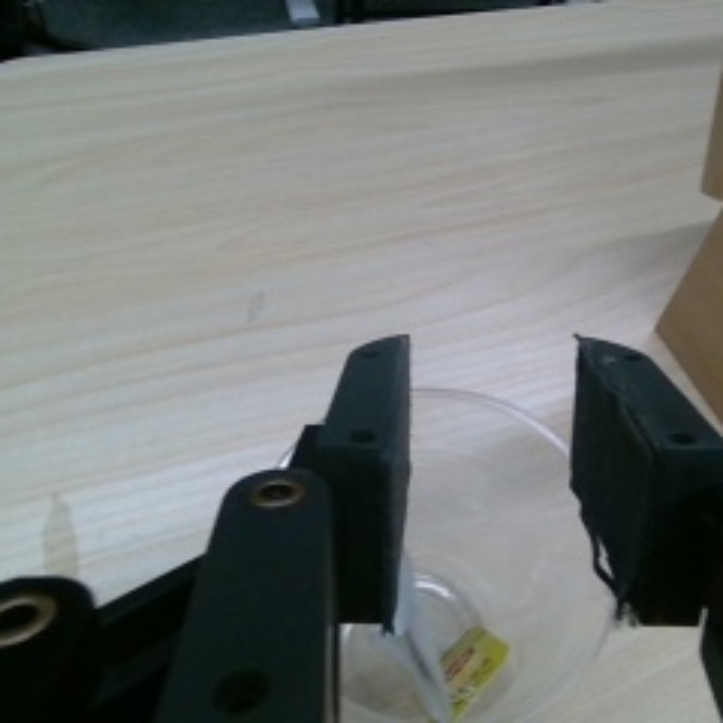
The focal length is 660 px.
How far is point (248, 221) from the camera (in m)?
0.311
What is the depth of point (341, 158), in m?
0.346
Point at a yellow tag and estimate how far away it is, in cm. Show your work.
Position in the image: (474, 661)
Edge pixels: (447, 655), (485, 685)
Apparent span = sqrt((485 - 447)**2 + (685 - 655)**2) = 48 px
Physical span ~ 1.4 cm
Distance = focal length * physical span / apparent span = 660 * 1.4 / 48 = 19.2 cm
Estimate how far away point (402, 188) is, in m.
0.334
